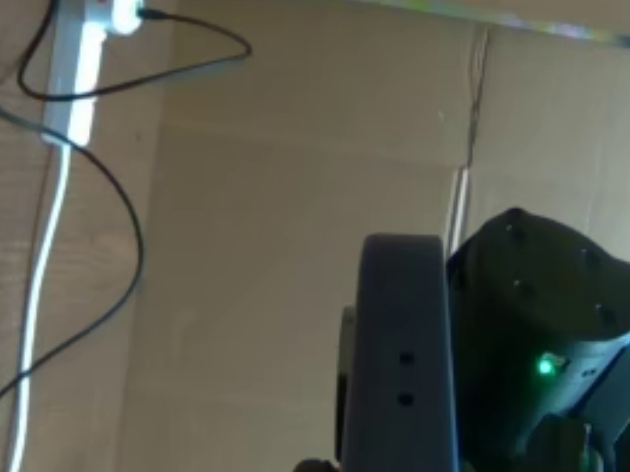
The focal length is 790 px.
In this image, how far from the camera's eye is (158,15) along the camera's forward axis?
912 millimetres

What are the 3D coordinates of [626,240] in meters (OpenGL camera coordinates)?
(0.465, -0.007, -1.148)

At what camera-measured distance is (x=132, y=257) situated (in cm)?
104.7

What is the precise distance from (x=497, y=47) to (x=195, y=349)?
623 mm

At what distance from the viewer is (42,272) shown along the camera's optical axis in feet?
2.336

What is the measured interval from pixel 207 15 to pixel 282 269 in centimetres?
38.1

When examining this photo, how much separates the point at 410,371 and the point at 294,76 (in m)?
1.082

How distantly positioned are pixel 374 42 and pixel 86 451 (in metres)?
0.673

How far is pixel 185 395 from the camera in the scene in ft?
3.772

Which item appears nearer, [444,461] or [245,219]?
[444,461]

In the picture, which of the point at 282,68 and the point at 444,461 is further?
the point at 282,68

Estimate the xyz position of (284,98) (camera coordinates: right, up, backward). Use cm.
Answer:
(-4.2, 20.0, -114.1)

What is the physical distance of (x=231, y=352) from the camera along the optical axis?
3.769ft

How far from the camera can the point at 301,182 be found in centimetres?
114.4

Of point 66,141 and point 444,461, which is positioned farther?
point 66,141

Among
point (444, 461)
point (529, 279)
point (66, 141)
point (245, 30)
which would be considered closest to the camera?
point (444, 461)

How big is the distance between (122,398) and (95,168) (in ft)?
1.392

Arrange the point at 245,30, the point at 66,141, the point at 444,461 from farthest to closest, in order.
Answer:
1. the point at 245,30
2. the point at 66,141
3. the point at 444,461

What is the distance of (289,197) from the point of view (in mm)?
1144

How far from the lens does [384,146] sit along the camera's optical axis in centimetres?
114.3

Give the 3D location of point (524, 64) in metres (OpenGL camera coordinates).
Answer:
(0.309, 0.254, -1.140)

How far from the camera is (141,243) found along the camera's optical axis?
1085 millimetres

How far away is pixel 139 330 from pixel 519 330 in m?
0.970
